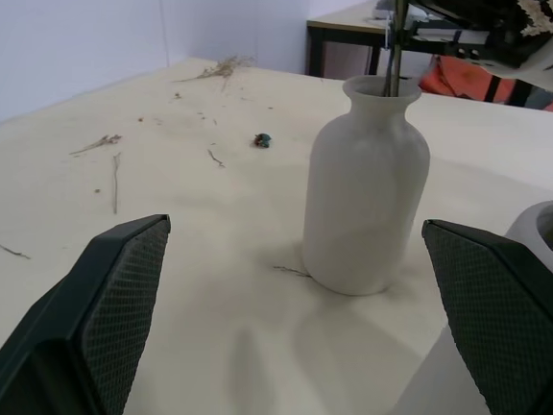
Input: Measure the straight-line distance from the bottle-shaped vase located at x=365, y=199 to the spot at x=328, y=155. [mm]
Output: Approximately 33 mm.
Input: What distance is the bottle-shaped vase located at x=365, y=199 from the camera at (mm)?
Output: Approximately 215 mm.
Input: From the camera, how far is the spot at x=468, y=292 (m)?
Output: Approximately 0.082 m.
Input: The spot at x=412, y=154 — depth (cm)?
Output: Approximately 21.1 cm.
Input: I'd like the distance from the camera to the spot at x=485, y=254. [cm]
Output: Approximately 7.6 cm.
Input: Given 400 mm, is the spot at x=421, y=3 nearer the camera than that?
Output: Yes.
